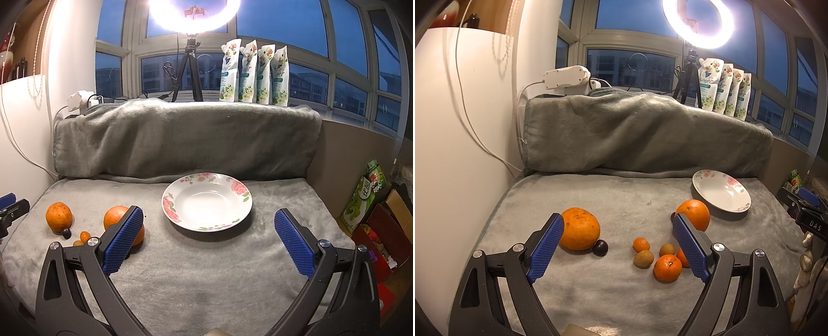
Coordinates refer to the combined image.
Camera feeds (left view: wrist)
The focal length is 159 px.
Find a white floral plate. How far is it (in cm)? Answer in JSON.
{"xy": [245, 206], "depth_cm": 28.5}
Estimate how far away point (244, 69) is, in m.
0.461
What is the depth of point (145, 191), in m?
0.363
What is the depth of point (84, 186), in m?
0.357
